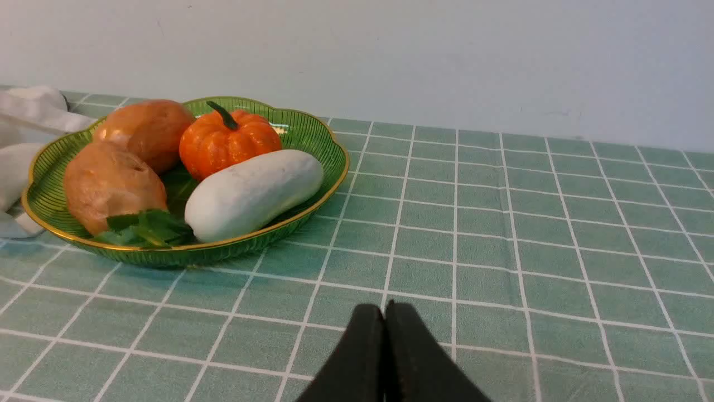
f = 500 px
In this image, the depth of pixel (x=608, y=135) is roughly 55.4cm.
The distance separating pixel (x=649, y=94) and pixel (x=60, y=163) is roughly 55.2cm.
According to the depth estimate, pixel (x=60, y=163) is 40.5cm from the camera.
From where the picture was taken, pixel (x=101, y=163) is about 36.4cm away.
